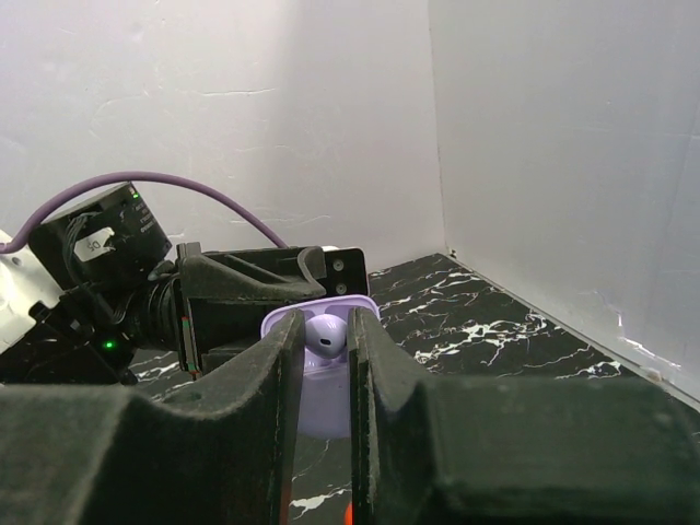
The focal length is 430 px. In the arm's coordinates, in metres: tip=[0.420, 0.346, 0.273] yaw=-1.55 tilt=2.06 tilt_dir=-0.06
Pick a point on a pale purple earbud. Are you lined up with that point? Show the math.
Pale purple earbud: at (326, 330)
Where the gripper would land if it went straight down: (329, 328)
Error right in the image: about -0.001 m
Error up in the image: about -0.003 m
Image right, in the arm's axes = (cos(yaw), sin(yaw)) = (cos(-1.55), sin(-1.55)) = (0.021, -1.000)
Image up, in the arm's axes = (-sin(yaw), cos(yaw)) = (1.000, 0.021)
Move = error right * image right + error up * image up = -0.001 * (0.021, -1.000) + (-0.003) * (1.000, 0.021) = (-0.003, 0.001) m
Target = tip + move = (0.420, 0.346) + (-0.003, 0.001) = (0.417, 0.347) m
Distance to move = sqrt((-0.003)^2 + 0.001^2) = 0.003 m
Lined up (within 0.02 m)? 0.003 < 0.02, so yes
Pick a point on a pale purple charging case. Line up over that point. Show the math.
Pale purple charging case: at (324, 410)
Where the gripper would land if it went straight down: (329, 328)
Error right in the image: about -0.005 m
Error up in the image: about -0.010 m
Image right, in the arm's axes = (cos(yaw), sin(yaw)) = (cos(-1.55), sin(-1.55)) = (0.021, -1.000)
Image up, in the arm's axes = (-sin(yaw), cos(yaw)) = (1.000, 0.021)
Move = error right * image right + error up * image up = -0.005 * (0.021, -1.000) + (-0.010) * (1.000, 0.021) = (-0.010, 0.005) m
Target = tip + move = (0.420, 0.346) + (-0.010, 0.005) = (0.410, 0.351) m
Distance to move = sqrt((-0.010)^2 + 0.005^2) = 0.011 m
Lined up before moving (within 0.02 m)? 0.011 < 0.02, so yes
